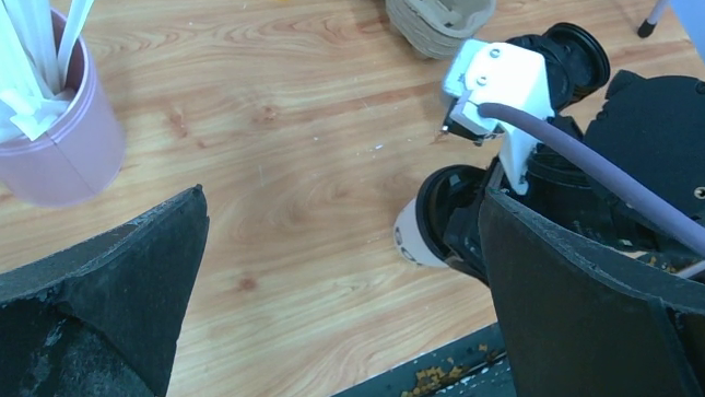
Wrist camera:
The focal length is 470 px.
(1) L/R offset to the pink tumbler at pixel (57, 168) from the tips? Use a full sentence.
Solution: The left/right gap between the gripper fingers and the pink tumbler at pixel (57, 168) measures 8.1 in to the left.
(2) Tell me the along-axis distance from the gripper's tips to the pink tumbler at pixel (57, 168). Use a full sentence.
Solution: The pink tumbler at pixel (57, 168) lies ahead of the gripper tips, along the gripper axis, by 4.6 in.
